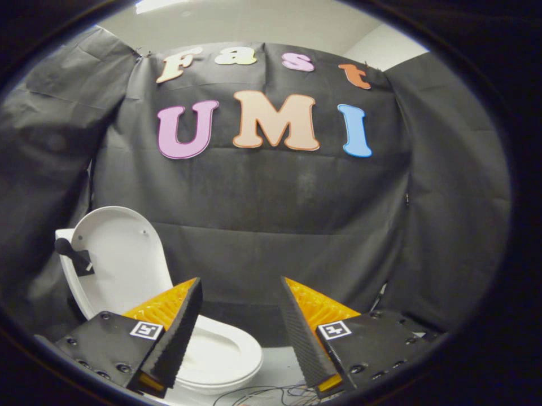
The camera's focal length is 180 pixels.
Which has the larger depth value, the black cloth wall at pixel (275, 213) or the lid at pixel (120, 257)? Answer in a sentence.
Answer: In this photo, of the black cloth wall at pixel (275, 213) and the lid at pixel (120, 257), the more distant one is the black cloth wall.
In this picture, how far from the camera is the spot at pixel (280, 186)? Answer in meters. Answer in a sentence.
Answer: The camera is separated from the spot at pixel (280, 186) by 0.724 meters.
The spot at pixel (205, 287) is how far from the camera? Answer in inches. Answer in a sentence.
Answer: The spot at pixel (205, 287) is at a depth of 27.6 inches.
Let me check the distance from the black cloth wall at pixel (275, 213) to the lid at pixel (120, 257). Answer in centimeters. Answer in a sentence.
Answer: The black cloth wall at pixel (275, 213) and the lid at pixel (120, 257) are 58.1 centimeters apart.
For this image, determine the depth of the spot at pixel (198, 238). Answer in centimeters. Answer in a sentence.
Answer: From where the picture was taken, the spot at pixel (198, 238) is about 70.5 centimeters away.
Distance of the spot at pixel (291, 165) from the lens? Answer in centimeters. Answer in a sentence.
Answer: Along the camera's viewing axis, the spot at pixel (291, 165) is 72.1 centimeters out.
